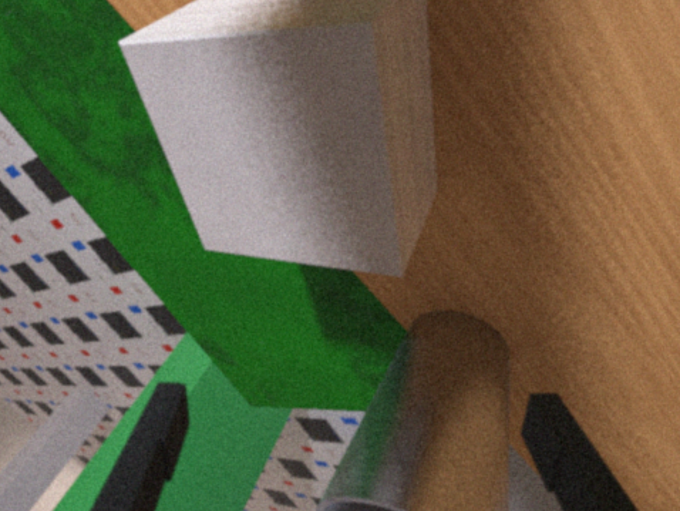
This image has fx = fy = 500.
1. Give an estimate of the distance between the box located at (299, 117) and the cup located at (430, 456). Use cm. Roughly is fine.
I get 13 centimeters.
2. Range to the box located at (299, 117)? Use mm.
145 millimeters or so.
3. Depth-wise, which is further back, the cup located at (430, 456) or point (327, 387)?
Looks like point (327, 387).
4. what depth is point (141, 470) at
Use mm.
Close to 94 millimeters.
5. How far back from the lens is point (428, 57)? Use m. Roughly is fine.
I'd say 0.17 meters.
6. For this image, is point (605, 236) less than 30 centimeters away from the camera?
Yes.
